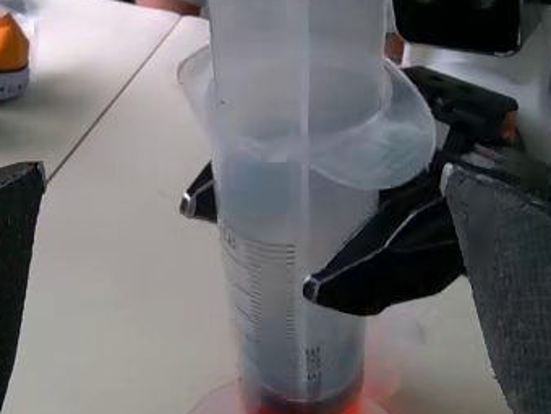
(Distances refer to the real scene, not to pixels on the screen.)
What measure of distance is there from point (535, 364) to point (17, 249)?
6.7 centimetres

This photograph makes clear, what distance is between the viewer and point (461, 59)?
0.22 metres

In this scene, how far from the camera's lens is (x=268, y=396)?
0.632 feet

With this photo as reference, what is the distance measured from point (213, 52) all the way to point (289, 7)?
2.4 cm

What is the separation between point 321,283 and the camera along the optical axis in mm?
143

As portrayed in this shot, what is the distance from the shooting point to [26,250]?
90mm

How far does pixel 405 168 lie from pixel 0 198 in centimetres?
8.3

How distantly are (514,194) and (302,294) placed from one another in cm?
8.0

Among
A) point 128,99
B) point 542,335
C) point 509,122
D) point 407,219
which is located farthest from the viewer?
point 128,99

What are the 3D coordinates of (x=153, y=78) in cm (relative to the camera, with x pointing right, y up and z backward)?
(-12.2, 12.6, -61.8)

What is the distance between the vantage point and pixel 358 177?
0.438 feet

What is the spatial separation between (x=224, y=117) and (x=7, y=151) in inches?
15.72

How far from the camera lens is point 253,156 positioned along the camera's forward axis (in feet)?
0.43

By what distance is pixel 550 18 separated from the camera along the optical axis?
0.20m

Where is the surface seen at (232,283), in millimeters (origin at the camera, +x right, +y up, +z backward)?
(-12, -20, -169)

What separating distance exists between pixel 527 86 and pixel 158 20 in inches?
24.18

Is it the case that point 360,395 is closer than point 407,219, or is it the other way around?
point 407,219

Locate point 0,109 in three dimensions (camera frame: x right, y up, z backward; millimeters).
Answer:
(-236, 82, -520)

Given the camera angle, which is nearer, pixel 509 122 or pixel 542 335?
pixel 542 335

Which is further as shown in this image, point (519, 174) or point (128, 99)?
point (128, 99)

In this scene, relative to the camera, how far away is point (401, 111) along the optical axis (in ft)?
0.45

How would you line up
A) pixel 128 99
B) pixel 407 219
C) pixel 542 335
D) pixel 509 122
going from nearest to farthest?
pixel 542 335, pixel 407 219, pixel 509 122, pixel 128 99

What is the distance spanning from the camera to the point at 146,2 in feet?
3.04
